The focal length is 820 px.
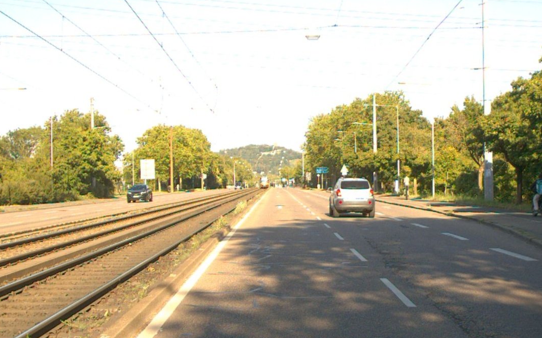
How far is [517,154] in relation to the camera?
39.7m

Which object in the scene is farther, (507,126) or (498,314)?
(507,126)

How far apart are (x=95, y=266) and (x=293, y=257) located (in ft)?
13.9

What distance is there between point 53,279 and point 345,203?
70.0ft

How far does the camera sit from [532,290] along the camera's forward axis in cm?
1175

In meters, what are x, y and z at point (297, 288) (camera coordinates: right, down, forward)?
(0.40, 1.70, 12.18)

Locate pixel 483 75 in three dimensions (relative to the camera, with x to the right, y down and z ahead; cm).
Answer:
(1226, -516, 4692)

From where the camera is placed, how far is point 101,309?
11.0 metres

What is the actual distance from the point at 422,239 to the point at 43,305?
12.6 meters

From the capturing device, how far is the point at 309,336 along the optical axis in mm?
8422

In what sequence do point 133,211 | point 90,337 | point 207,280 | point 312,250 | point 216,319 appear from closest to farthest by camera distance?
point 90,337 → point 216,319 → point 207,280 → point 312,250 → point 133,211

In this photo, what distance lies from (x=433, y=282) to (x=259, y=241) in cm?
927

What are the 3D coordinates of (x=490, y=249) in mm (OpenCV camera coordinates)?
(5130, 1782, 18951)

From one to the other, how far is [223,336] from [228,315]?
3.97 ft

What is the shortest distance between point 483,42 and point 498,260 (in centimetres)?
3301

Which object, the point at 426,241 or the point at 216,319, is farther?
the point at 426,241

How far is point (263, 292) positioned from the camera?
11812mm

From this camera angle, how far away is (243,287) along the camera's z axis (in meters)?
12.5

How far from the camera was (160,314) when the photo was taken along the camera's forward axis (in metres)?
9.84

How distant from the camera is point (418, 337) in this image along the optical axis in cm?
834

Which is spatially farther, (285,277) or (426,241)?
(426,241)

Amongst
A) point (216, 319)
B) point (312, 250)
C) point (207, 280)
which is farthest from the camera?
point (312, 250)

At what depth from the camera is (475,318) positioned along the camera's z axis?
936 cm
